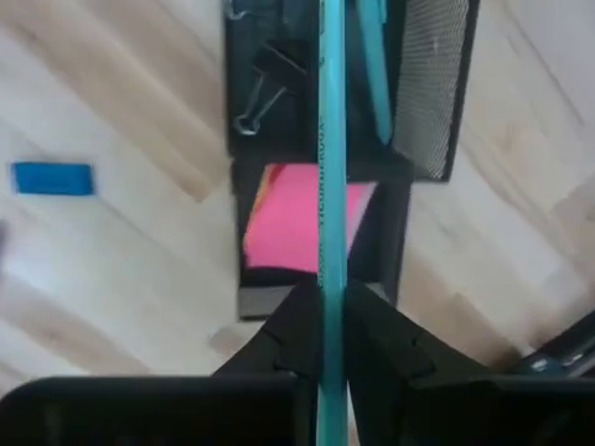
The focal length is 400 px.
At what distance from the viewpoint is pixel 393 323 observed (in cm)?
7.8

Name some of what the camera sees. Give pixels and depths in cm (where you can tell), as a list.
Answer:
- teal pencil (329, 148)
- black clip (265, 92): 25.6 cm
- teal pen (373, 68): 24.3 cm

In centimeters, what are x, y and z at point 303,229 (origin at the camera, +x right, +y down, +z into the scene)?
(0.4, 0.5, 27.2)

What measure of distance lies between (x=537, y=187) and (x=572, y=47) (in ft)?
0.310

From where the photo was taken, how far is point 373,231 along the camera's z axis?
29.0 centimetres

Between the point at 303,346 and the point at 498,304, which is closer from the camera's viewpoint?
the point at 303,346

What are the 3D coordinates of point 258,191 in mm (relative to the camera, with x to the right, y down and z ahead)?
(-27, -21, 275)

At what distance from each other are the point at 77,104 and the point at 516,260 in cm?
33.5

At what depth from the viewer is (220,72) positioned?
0.825ft

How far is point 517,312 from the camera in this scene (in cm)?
33.6

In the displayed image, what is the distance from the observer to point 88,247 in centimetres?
28.6

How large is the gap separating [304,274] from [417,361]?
0.227 metres

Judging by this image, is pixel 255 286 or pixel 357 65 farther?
pixel 255 286

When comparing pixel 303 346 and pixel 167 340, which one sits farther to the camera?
pixel 167 340

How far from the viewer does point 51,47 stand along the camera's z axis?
0.240 meters

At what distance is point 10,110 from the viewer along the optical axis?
25.0 cm

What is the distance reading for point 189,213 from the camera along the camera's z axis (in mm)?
283

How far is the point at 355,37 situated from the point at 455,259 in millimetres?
180
